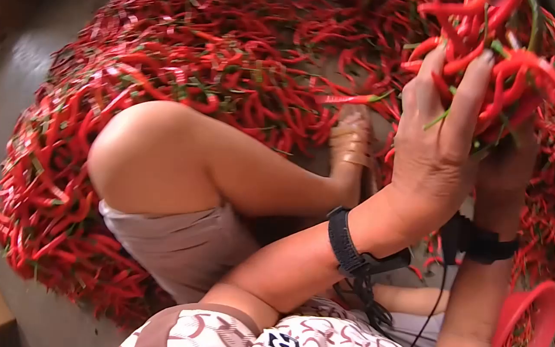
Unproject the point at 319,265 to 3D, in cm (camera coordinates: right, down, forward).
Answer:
(4.0, 8.7, 23.9)

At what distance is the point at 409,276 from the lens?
562 millimetres

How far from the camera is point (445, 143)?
167mm

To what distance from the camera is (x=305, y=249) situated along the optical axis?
249mm

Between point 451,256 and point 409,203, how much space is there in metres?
0.158

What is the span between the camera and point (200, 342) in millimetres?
143

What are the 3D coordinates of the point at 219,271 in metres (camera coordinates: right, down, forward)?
(-0.071, 0.120, 0.307)

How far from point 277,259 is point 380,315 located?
0.304 metres

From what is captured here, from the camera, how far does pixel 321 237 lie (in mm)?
245

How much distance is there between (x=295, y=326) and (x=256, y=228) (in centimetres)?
21.4

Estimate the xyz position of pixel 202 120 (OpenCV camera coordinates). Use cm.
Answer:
(-8.0, -5.8, 27.2)

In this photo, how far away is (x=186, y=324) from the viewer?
15.7 centimetres

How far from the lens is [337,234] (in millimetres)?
233

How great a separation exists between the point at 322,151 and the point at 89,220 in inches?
18.11

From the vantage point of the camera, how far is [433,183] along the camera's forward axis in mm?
181

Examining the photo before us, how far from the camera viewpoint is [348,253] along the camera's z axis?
22.2 cm
